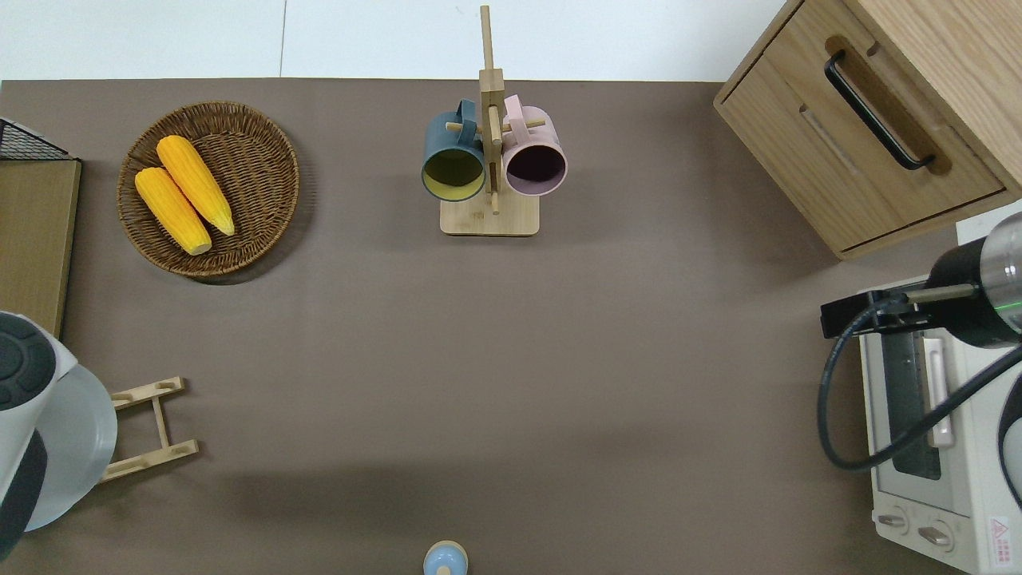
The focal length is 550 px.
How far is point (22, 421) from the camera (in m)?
0.351
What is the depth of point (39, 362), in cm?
35.9
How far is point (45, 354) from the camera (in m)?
0.364
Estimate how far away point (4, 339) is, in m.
0.350
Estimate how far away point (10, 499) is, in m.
0.355
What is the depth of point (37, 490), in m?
0.375
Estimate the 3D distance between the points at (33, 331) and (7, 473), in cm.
9.1
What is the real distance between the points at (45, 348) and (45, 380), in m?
0.022
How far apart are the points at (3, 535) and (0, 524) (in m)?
0.009
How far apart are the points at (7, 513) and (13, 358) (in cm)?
9.9
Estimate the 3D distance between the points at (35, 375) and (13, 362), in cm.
1.4
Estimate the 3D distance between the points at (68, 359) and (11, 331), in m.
0.165
